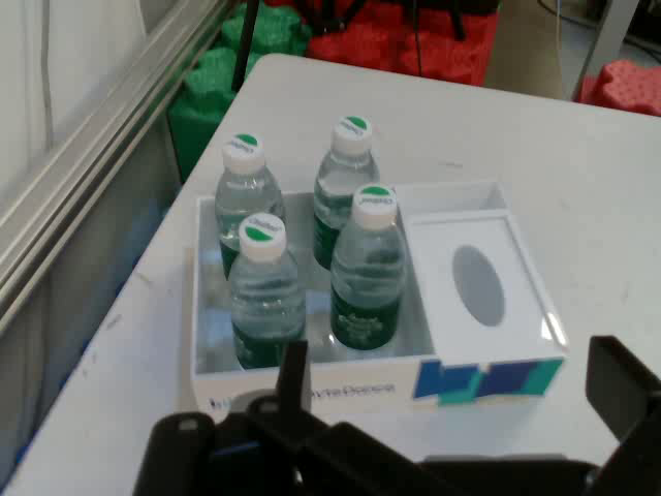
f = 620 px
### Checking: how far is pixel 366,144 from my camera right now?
Approximately 0.492 m

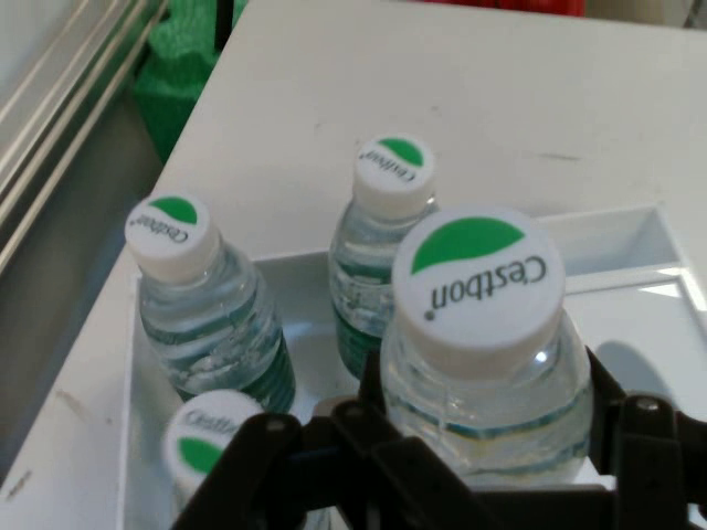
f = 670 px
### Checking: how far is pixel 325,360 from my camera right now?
Approximately 0.421 m

